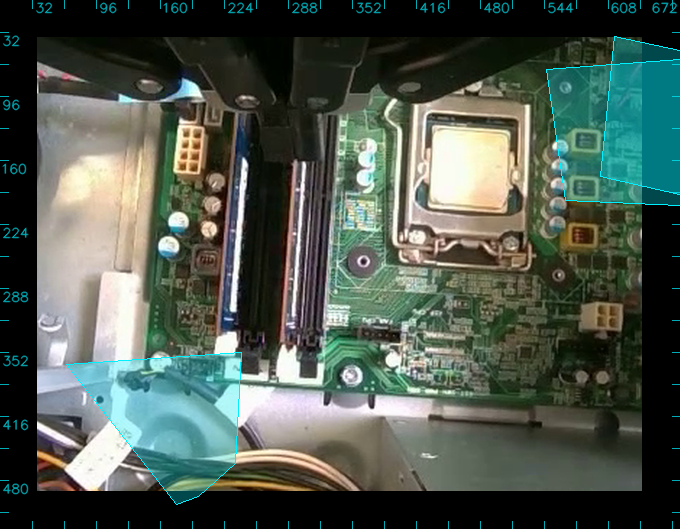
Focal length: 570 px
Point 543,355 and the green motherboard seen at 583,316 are 2.1 cm apart.
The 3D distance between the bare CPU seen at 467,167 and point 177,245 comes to 11.2 cm.
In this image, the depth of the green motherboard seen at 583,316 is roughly 21.3 cm.
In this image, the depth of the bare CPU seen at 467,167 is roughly 21.9 cm.
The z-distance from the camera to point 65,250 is 23.8 cm.
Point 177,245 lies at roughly 21.2 cm from the camera.
